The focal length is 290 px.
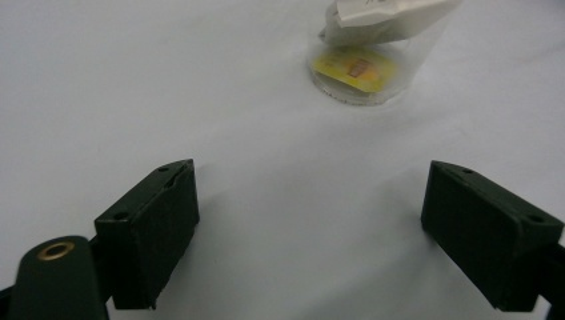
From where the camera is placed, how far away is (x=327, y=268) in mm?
89

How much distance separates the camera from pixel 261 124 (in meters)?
0.116

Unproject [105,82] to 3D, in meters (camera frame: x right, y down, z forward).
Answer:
(-0.077, -0.034, 0.126)

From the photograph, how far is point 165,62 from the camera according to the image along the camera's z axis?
0.133 m

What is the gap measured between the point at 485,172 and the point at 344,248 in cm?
6.2

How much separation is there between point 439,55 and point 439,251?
0.094 m

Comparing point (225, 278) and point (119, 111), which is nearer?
point (225, 278)

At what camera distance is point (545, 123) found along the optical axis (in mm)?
118

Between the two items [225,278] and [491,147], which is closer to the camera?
[225,278]

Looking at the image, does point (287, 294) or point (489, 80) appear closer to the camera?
point (287, 294)

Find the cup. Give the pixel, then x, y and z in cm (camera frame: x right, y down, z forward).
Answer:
[363, 60], at (3.6, -4.4, 12.7)

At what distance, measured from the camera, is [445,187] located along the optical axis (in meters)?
0.077

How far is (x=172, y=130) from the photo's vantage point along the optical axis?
114mm

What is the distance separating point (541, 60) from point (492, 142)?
0.199ft

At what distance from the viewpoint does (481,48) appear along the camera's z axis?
0.140m

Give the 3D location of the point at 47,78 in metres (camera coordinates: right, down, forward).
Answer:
(-0.104, -0.036, 0.127)

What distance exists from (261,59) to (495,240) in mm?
111

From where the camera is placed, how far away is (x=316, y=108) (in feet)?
0.394
